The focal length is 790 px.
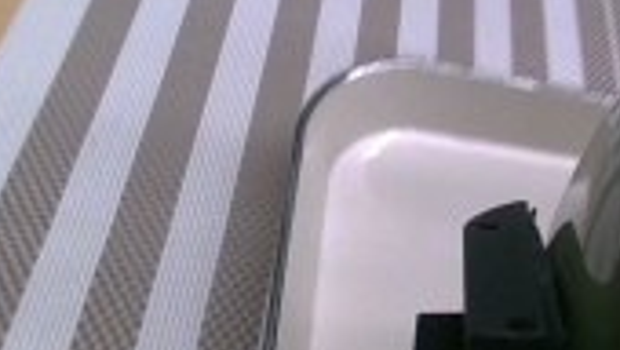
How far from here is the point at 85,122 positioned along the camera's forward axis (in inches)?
7.72

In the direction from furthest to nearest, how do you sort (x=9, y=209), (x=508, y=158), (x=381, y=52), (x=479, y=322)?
(x=381, y=52) > (x=508, y=158) > (x=9, y=209) > (x=479, y=322)

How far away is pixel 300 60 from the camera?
21.8 centimetres

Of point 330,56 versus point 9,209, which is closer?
point 9,209

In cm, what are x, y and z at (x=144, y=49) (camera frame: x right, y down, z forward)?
(-3.9, -3.1, 21.3)

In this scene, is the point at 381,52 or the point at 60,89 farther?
the point at 381,52

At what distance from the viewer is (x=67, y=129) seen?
0.194 metres

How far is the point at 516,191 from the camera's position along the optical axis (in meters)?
0.195

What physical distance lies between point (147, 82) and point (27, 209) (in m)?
0.044

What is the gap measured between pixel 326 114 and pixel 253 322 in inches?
1.96

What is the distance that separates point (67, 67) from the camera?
20.6 centimetres

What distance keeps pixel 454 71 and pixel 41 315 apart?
0.347 ft

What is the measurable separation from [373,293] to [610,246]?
101mm

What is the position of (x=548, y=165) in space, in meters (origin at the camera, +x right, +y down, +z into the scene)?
(0.062, -0.003, 0.201)

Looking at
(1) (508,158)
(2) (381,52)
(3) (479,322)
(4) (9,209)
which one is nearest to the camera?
(3) (479,322)

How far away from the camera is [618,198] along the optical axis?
0.076 m

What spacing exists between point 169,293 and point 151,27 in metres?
0.079

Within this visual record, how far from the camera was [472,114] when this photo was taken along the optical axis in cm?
19.9

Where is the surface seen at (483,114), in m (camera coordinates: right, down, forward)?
(0.044, -0.015, 0.199)

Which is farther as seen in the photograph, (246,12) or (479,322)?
(246,12)

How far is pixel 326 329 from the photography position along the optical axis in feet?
0.546

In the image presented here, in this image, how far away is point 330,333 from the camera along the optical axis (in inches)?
6.52
